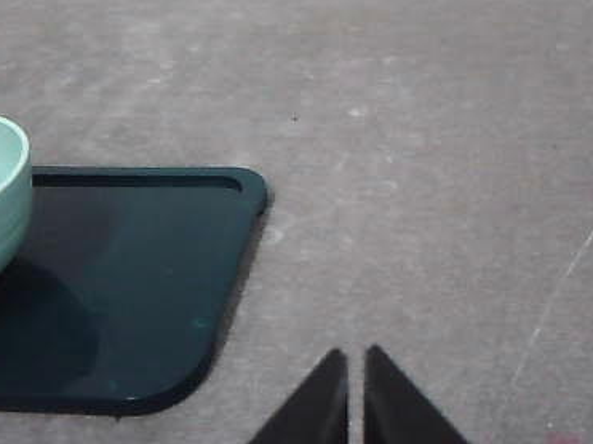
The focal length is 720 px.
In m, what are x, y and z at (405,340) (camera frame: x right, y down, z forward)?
(0.044, 0.048, 0.288)

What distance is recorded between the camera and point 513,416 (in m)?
0.25

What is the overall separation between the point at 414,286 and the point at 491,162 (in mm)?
113

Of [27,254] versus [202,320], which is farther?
[27,254]

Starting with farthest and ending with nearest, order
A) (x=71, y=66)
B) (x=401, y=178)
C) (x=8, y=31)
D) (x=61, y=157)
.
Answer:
(x=8, y=31), (x=71, y=66), (x=61, y=157), (x=401, y=178)

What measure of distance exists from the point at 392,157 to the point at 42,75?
284 mm

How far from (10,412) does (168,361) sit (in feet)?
0.19

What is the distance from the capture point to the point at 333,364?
0.375 ft

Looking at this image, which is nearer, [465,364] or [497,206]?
[465,364]

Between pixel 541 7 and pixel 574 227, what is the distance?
1.026ft

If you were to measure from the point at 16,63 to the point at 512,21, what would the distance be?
0.39 m

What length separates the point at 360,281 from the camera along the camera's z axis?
0.32 meters

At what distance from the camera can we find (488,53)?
1.686ft

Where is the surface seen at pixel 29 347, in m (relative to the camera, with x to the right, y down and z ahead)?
(-0.106, 0.050, 0.301)

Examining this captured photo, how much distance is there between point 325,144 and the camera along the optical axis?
0.42m

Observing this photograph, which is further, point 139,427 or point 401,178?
point 401,178

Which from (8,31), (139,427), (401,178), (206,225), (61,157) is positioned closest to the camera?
(139,427)

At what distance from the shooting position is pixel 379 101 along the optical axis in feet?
1.52

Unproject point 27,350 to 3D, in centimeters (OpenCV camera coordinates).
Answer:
(-10.6, 5.1, 29.9)

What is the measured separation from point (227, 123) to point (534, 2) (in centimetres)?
30.7

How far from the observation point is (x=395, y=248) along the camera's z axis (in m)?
0.34

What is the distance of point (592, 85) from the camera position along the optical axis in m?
0.46

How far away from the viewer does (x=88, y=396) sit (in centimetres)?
27.4
